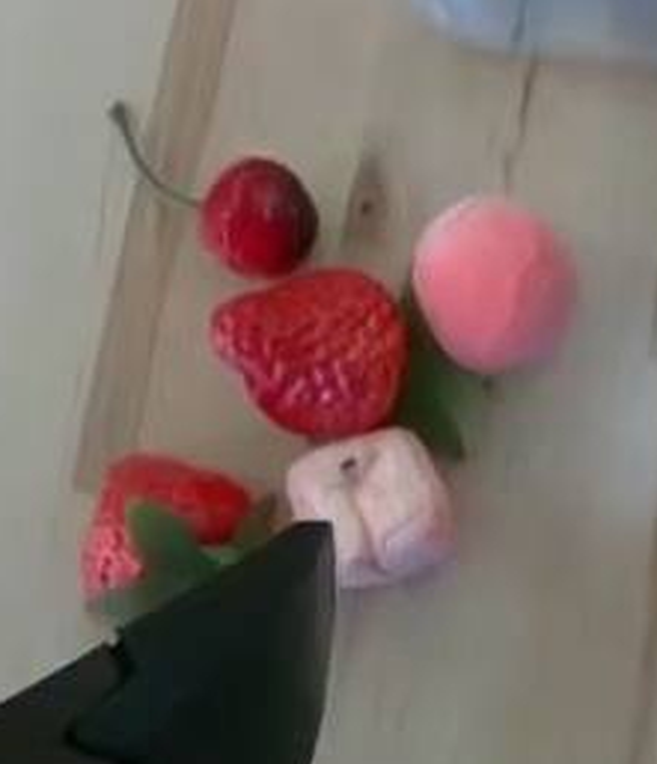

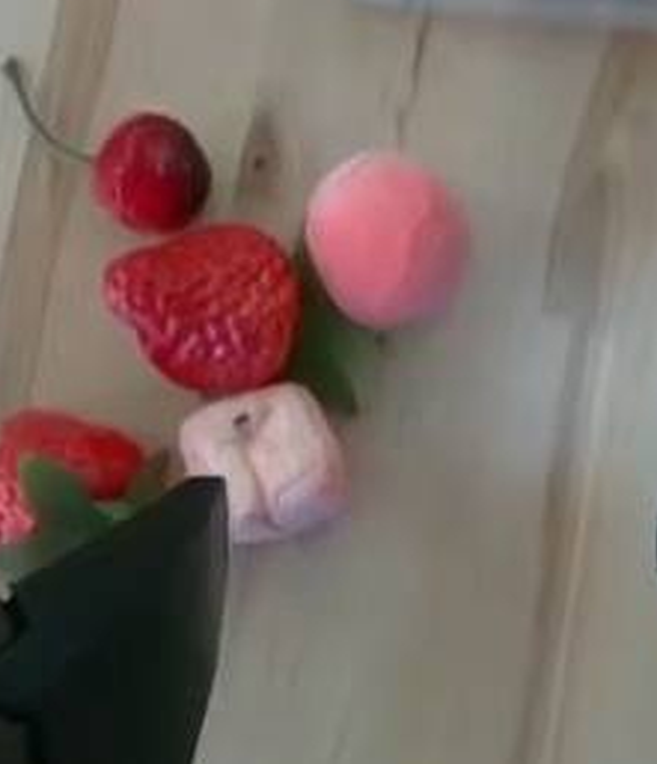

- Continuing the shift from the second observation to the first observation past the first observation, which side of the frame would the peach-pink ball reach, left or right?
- right
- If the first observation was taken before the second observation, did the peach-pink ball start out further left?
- no
